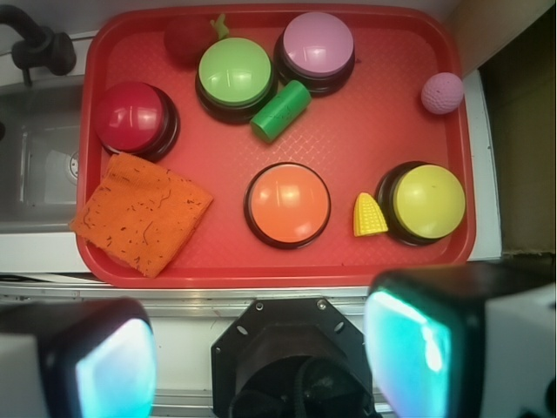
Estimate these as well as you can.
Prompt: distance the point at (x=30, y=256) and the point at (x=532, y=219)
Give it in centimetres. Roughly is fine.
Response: 55cm

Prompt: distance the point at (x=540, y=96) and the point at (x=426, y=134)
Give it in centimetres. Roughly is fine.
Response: 12cm

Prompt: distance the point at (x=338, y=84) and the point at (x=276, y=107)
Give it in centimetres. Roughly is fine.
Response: 8cm

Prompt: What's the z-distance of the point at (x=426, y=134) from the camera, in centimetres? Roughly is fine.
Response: 31cm

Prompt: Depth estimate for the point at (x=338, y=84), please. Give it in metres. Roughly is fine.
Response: 0.30m

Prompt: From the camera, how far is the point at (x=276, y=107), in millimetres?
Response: 291mm

